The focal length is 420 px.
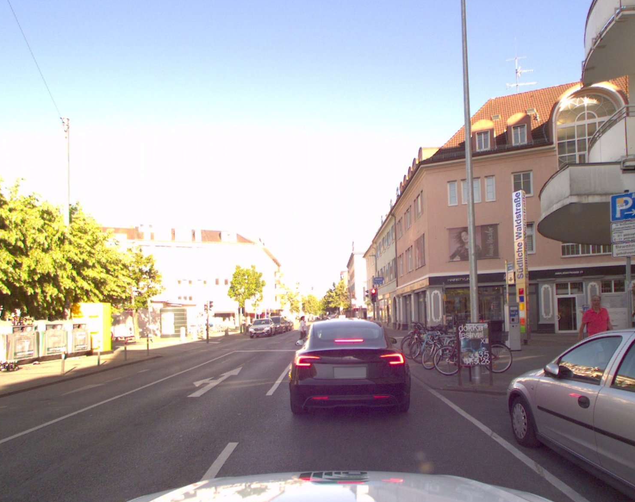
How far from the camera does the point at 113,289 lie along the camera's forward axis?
2127 centimetres

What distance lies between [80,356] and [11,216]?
20.6 ft

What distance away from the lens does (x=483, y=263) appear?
85.6 feet

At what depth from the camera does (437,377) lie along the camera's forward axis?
9.27 meters

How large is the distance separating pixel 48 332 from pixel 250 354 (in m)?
7.71

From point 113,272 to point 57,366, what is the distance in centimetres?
807

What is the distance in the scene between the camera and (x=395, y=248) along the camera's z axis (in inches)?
1609

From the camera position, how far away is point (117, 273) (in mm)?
22183

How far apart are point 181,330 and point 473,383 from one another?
33.2 m

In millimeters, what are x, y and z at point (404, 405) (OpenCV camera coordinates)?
(1322, 2313, 6044)

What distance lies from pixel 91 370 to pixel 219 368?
477 centimetres

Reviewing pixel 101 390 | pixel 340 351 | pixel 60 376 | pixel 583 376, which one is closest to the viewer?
pixel 583 376

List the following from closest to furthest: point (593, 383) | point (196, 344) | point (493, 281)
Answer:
point (593, 383)
point (493, 281)
point (196, 344)

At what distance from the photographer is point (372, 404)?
557 centimetres

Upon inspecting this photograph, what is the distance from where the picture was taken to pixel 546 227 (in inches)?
457

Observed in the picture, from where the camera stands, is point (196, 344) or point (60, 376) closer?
point (60, 376)

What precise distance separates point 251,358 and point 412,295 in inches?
773

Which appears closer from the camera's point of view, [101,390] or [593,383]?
[593,383]

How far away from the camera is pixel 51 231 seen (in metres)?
18.4

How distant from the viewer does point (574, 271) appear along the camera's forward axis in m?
24.0

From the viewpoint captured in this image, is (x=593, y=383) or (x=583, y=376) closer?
(x=593, y=383)

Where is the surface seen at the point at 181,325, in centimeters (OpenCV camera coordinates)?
(-1219, 676, 3731)

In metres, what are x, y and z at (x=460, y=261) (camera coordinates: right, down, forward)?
(9.14, 0.76, 26.63)
